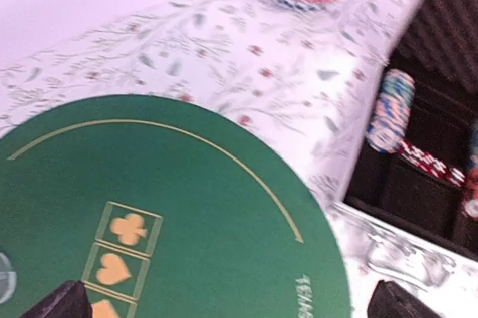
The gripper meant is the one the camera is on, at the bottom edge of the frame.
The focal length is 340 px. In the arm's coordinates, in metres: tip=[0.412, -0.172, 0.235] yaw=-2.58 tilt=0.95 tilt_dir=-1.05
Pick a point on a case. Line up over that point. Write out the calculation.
Case: at (475, 45)
Spot straight below the gripper: (218, 303)
Error right in the image: about 0.286 m
Error up in the image: about 0.236 m
Image right, in the arm's axes = (cos(yaw), sin(yaw)) = (cos(-2.58), sin(-2.58)) = (-0.846, -0.533)
Image up, in the arm's axes = (-sin(yaw), cos(yaw)) = (0.533, -0.846)
Move = error right * image right + error up * image up = 0.286 * (-0.846, -0.533) + 0.236 * (0.533, -0.846) = (-0.116, -0.352) m
Goal = tip + move = (0.412, -0.172) + (-0.116, -0.352) = (0.296, -0.524) m
Distance to move = sqrt((-0.116)^2 + (-0.352)^2) = 0.371 m
Lined up to begin with (within 0.02 m)? 0.371 >= 0.02, so no
